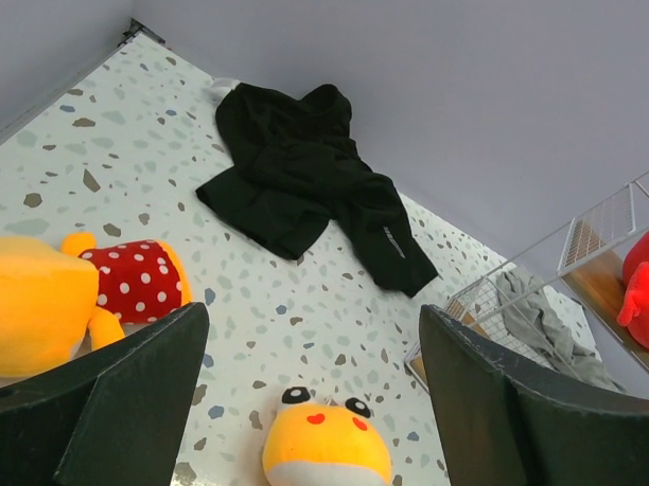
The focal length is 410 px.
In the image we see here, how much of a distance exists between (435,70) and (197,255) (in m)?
0.475

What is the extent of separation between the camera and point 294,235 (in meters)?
0.570

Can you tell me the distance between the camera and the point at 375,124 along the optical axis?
74.4 cm

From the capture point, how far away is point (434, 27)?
619 mm

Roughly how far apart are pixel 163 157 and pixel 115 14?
27.6 cm

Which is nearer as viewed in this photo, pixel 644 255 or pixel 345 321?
pixel 644 255

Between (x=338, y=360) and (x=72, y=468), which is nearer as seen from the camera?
(x=72, y=468)

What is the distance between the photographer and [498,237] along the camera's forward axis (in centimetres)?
89.2

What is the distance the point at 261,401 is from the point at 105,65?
49.8 cm

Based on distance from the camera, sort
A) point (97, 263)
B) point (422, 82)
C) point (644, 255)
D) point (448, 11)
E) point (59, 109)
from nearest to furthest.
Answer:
1. point (97, 263)
2. point (644, 255)
3. point (59, 109)
4. point (448, 11)
5. point (422, 82)

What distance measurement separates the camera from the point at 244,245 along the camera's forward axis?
52.8 centimetres

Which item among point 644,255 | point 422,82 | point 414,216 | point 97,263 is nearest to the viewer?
point 97,263

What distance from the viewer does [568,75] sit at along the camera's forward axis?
640 millimetres

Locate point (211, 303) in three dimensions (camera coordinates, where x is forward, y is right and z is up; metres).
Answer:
(0.455, -0.124, -0.066)

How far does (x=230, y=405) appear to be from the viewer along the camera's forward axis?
15.83 inches

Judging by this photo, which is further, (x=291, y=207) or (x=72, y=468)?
(x=291, y=207)

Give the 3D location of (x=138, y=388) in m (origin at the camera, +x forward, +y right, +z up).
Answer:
(0.095, -0.043, -0.033)

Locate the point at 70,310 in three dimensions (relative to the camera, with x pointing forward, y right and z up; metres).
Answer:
(0.307, -0.188, -0.050)

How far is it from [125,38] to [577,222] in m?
0.749

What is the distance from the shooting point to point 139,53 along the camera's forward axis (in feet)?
2.066

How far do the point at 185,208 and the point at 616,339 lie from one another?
49.5cm

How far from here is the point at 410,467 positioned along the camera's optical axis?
18.56 inches

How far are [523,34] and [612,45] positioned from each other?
134 millimetres
